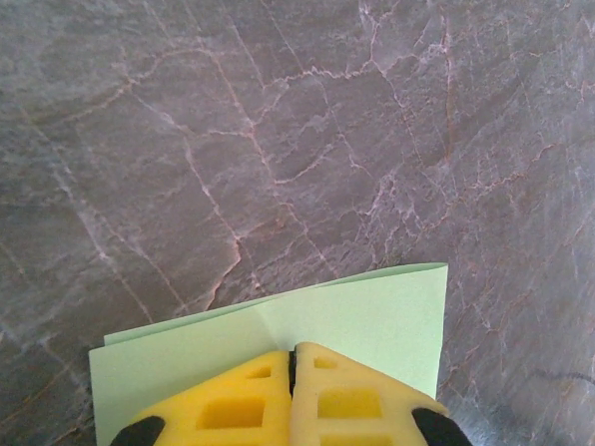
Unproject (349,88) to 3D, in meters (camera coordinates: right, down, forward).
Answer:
(0.013, -0.033, 0.096)

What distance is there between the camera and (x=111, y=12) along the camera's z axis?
6.3 cm

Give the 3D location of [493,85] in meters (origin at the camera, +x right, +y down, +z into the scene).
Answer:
(0.068, -0.048, 0.135)

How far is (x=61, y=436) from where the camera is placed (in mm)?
66

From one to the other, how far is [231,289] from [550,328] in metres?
0.183

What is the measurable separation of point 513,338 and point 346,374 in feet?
0.420

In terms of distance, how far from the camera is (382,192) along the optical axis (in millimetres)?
107

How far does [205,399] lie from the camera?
0.226ft

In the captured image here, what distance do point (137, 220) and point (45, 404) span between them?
0.111 ft

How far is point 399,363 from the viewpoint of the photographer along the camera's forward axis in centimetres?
12.1

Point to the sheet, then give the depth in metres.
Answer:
(379, 314), 0.112 metres

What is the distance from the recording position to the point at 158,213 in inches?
2.82

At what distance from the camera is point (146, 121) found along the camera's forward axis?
0.068 meters

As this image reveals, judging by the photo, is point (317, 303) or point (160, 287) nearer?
point (160, 287)

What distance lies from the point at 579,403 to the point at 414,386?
0.182 meters

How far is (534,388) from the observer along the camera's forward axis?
19.1cm

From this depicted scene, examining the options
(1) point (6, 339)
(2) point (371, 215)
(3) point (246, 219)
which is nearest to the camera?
(1) point (6, 339)
